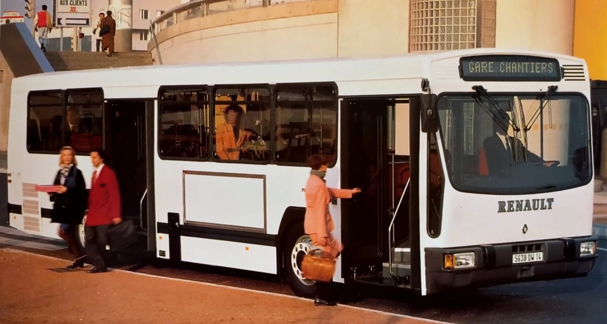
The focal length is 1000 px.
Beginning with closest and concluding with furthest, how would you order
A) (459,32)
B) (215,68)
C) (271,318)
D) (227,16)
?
1. (271,318)
2. (215,68)
3. (459,32)
4. (227,16)

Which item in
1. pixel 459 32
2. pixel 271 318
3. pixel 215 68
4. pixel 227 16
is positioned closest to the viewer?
pixel 271 318

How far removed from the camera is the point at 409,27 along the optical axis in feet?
79.1

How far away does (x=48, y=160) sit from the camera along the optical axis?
1522cm

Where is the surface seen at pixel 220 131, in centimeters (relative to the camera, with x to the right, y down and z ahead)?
(-101, -37, 1220)

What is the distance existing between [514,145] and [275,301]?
9.85 ft

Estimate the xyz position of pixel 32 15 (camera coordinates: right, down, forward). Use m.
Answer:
(-14.10, -7.60, 51.78)

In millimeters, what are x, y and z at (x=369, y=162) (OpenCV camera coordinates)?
(709, 4, 10742)

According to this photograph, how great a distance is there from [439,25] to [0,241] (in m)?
11.8

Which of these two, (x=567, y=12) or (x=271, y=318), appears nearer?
(x=271, y=318)

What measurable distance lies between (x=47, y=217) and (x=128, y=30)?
31.3m

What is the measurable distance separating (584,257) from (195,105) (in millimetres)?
5131

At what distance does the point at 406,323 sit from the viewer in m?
9.45

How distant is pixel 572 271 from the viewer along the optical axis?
10289 millimetres

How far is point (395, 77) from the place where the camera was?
1008 cm

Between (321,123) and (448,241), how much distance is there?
2.09 m

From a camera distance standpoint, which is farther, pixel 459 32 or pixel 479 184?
pixel 459 32

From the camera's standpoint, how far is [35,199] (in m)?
15.3

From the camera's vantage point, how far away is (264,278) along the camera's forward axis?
1274 centimetres

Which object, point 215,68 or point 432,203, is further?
point 215,68

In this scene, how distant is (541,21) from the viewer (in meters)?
24.2

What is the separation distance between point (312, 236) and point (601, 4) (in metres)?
18.7

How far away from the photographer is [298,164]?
11.2 metres
